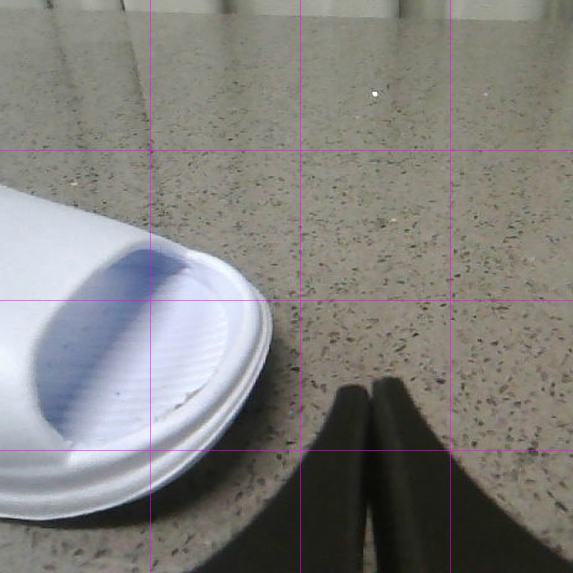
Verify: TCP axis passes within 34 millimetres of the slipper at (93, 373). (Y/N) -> N
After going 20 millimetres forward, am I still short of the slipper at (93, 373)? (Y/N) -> Y
